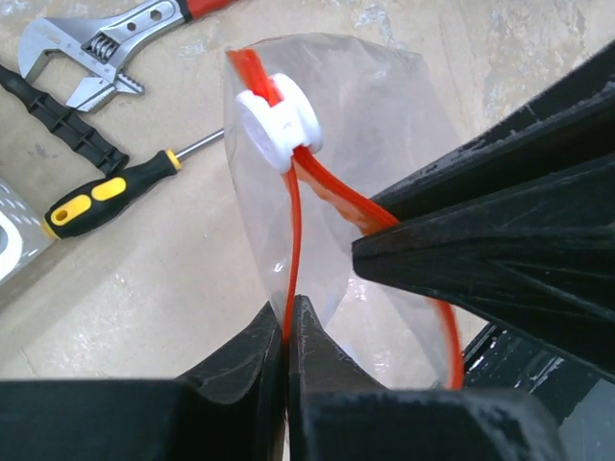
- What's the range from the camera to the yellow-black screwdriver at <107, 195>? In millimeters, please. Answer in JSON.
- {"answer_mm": 296}
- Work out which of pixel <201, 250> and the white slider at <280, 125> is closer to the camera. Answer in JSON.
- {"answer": "white slider at <280, 125>"}
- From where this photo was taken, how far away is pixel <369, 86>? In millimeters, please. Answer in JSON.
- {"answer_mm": 366}
